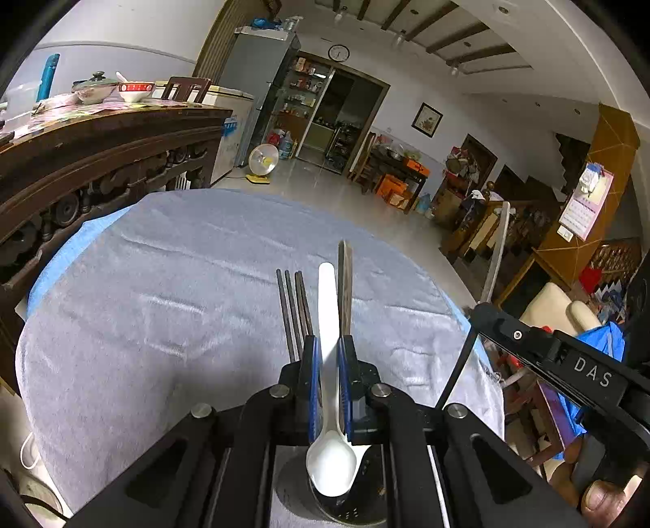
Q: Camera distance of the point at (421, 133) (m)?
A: That's 3.719 m.
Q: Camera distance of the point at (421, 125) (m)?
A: That's 3.631 m.
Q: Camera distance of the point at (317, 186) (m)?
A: That's 3.193 m.
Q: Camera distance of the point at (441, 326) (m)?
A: That's 0.498 m.
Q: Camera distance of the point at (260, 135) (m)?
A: That's 2.765 m.
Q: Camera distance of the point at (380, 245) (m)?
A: That's 0.713 m.
